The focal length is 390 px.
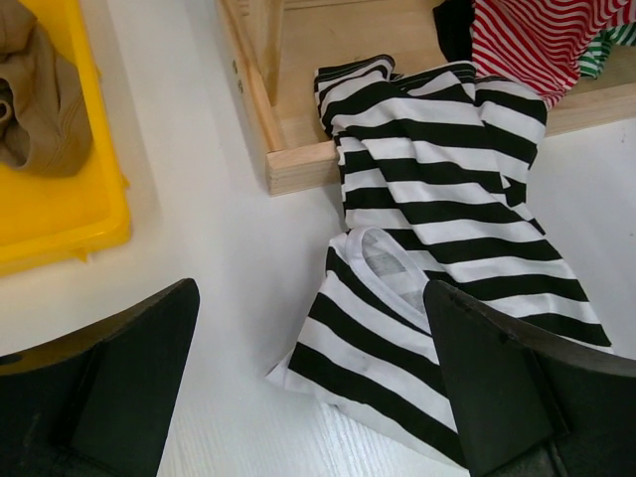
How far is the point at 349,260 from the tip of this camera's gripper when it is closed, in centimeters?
16.5

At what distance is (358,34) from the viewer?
0.441 meters

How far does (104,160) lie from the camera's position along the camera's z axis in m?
0.289

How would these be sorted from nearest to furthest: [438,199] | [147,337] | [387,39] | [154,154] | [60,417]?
1. [60,417]
2. [147,337]
3. [438,199]
4. [154,154]
5. [387,39]

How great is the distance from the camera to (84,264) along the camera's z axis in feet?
1.050

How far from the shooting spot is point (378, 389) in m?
0.289

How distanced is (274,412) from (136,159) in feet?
0.843

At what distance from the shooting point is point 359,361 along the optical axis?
0.291 meters

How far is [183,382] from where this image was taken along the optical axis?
0.302m

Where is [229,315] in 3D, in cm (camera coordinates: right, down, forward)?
(-7.5, 6.1, 32.3)

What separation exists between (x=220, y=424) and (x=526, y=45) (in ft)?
1.531

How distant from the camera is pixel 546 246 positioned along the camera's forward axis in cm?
33.9

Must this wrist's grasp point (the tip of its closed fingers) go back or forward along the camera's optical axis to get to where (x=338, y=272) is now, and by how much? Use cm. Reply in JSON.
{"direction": "forward", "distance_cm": 15.6}

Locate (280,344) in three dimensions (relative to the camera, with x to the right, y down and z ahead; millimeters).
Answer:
(-32, 85, 321)

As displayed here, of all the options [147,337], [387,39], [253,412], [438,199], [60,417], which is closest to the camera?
[60,417]

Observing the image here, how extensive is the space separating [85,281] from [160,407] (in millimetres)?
251

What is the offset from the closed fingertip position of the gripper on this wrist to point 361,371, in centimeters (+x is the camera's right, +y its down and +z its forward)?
(3.3, 7.6, 13.8)

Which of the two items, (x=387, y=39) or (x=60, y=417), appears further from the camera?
(x=387, y=39)

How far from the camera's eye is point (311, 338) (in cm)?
28.1

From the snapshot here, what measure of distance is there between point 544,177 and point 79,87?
18.54 inches

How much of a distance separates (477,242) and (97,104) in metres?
0.336

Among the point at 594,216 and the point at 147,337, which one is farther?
the point at 594,216

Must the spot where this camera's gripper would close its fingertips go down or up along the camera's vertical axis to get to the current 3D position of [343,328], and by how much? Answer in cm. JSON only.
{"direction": "down", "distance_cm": 4.7}

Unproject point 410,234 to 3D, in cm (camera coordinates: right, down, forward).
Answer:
(8.2, -0.7, 34.6)

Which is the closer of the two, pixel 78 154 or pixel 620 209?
pixel 78 154

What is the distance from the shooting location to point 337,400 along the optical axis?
278 mm

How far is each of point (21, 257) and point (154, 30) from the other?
28.2 cm
